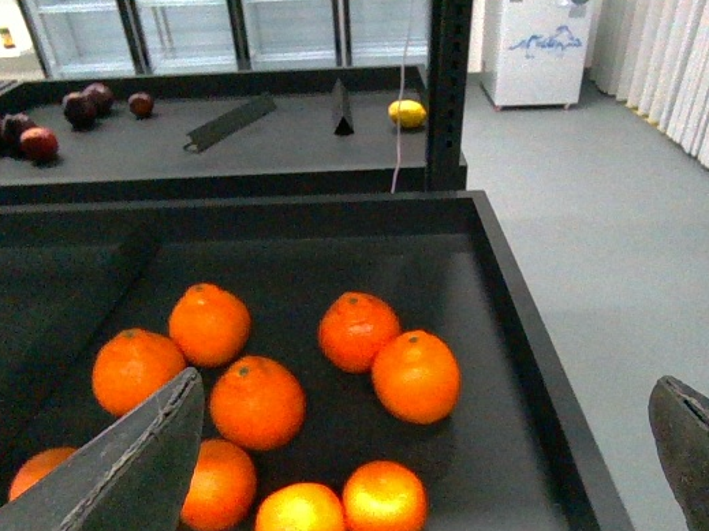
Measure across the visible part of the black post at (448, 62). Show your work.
Physical size ≈ 5.6 cm
Opposite edges: (429, 61), (466, 64)
Size in the image = √((466 − 429)² + (64 − 61)²) = 37 px
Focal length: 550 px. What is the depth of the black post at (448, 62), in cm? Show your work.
Distance = focal length × physical size / size in the image = 550 × 5.6 / 37 = 83.2 cm
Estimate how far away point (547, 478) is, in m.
0.525
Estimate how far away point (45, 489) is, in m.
0.069
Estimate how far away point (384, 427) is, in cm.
58.9
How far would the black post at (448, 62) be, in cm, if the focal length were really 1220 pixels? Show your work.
Distance = focal length × physical size / size in the image = 1220 × 5.6 / 37 = 184.6 cm
